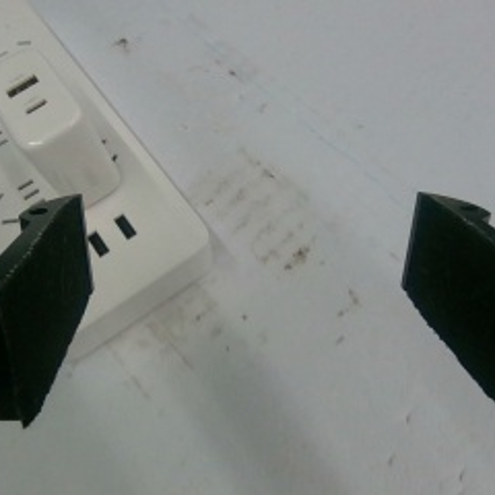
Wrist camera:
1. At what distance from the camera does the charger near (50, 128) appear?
About 6.3 in.
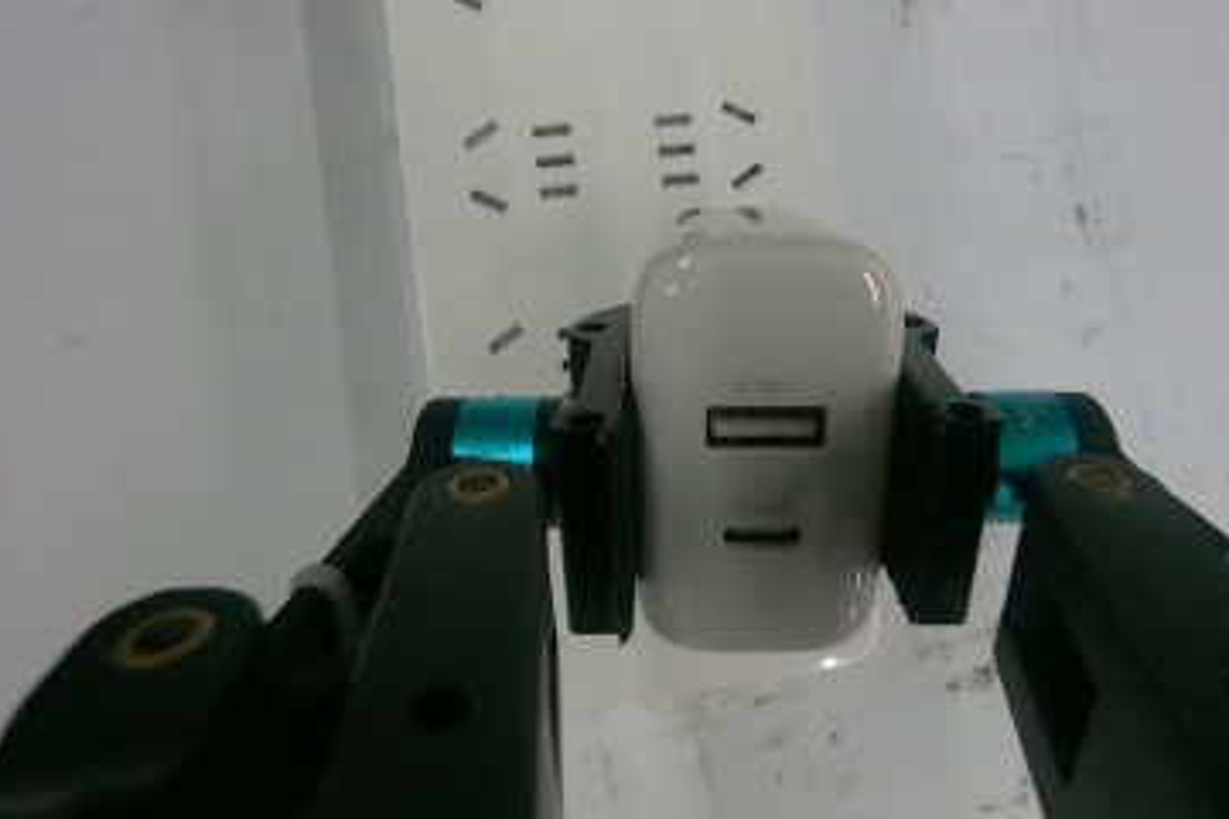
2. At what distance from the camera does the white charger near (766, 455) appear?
About 3.7 in.
